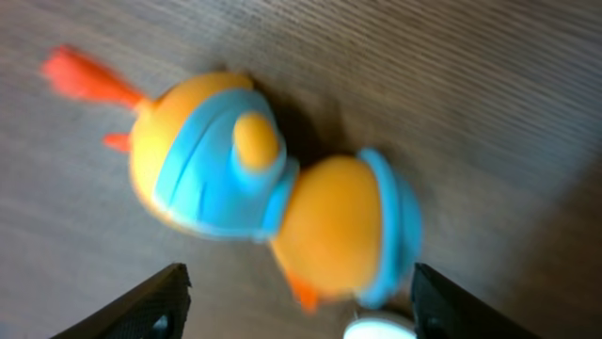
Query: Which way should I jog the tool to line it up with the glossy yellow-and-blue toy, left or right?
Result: left
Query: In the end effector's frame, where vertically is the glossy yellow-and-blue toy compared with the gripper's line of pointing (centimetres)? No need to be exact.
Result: 3 centimeters up
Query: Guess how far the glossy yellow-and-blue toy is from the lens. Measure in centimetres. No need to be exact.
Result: 9 centimeters
